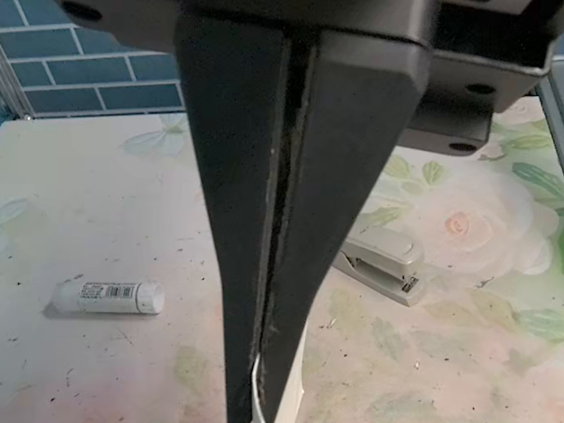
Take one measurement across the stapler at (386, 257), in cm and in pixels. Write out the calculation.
Real span ~ 5.3 cm
Edges: (371, 288), (399, 233)
Apparent span = sqrt((399 - 371)**2 + (288 - 233)**2) = 62 px
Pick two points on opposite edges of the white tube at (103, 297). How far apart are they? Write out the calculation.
Real span ~ 10.8 cm
Edges: (51, 297), (164, 297)
Apparent span = 164 - 51 = 113 px
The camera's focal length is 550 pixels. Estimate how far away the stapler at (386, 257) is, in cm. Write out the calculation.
Distance from the camera = focal length * real span / apparent span = 550 * 5.3 / 62 = 47.0 cm
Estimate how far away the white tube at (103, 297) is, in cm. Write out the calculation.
Distance from the camera = focal length * real span / apparent span = 550 * 10.8 / 113 = 52.6 cm
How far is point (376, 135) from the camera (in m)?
0.100
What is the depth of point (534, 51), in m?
0.117
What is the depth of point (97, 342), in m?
0.488
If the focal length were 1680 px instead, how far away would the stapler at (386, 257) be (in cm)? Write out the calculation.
Distance from the camera = focal length * real span / apparent span = 1680 * 5.3 / 62 = 143.6 cm
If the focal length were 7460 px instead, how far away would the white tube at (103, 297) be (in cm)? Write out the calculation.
Distance from the camera = focal length * real span / apparent span = 7460 * 10.8 / 113 = 713.0 cm
